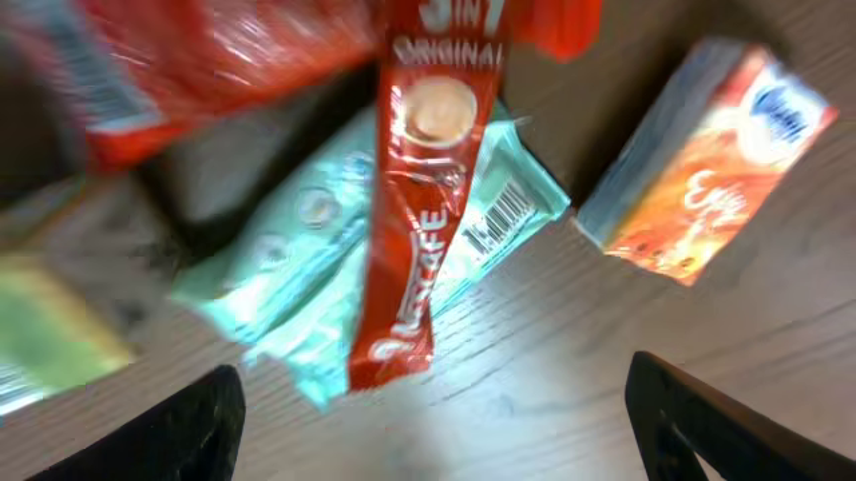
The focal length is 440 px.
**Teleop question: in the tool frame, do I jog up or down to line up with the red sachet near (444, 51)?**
up

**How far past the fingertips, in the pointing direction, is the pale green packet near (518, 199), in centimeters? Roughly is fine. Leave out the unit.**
7

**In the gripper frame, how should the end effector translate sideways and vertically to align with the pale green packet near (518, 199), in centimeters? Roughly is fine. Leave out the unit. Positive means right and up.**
[+3, +2]

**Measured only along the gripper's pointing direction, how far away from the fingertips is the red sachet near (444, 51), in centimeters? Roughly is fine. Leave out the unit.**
3

